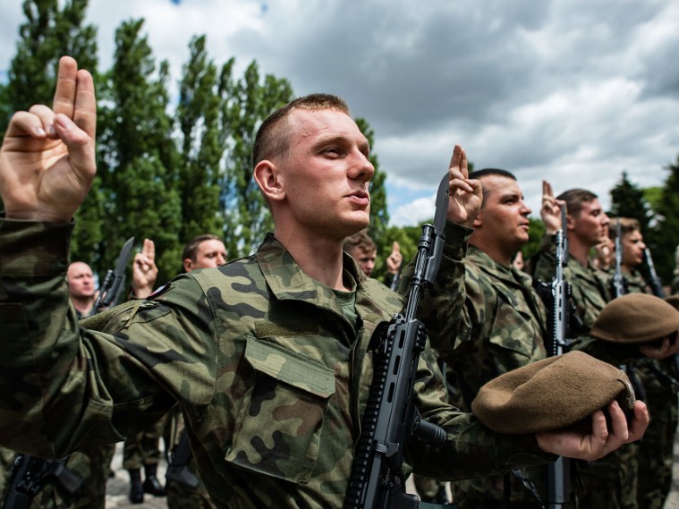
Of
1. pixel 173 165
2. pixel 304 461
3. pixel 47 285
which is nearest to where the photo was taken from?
pixel 47 285

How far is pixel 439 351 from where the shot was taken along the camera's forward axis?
328 cm

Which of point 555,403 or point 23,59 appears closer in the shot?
point 555,403

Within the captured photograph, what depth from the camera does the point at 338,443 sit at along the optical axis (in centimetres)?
166

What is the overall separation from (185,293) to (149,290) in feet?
13.4

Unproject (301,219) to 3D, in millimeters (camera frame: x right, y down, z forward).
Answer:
(-132, -122, 1978)

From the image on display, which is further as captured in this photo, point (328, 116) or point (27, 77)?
point (27, 77)

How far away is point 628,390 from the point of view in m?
1.61

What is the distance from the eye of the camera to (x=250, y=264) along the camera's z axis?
1884mm

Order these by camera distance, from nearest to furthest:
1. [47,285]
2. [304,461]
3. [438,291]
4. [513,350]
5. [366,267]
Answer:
1. [47,285]
2. [304,461]
3. [438,291]
4. [513,350]
5. [366,267]

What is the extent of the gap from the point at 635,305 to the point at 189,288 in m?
3.13

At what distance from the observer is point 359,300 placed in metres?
2.02

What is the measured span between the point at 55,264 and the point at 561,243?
3.79m

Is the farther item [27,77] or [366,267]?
[27,77]

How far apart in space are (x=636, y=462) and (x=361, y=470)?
3.75 metres

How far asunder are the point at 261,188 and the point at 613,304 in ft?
8.92

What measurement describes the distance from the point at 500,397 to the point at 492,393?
0.05m

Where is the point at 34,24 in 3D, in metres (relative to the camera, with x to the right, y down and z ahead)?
(-10.56, -7.96, 19.35)

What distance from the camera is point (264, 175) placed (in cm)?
211

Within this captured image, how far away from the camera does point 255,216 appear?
2459cm

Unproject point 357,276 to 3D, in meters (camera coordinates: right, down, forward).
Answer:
(0.07, 0.09, 2.16)

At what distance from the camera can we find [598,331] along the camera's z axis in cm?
375

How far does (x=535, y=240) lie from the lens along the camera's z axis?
2089 inches
